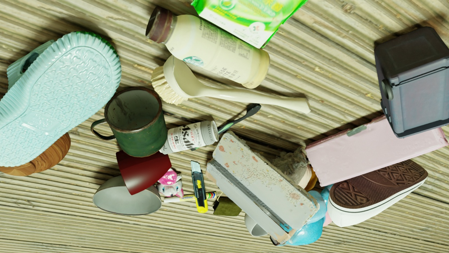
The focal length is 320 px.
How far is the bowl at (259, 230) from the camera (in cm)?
82.5
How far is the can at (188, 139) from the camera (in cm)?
57.9
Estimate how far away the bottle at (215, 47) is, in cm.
41.7
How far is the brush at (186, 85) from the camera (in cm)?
49.7
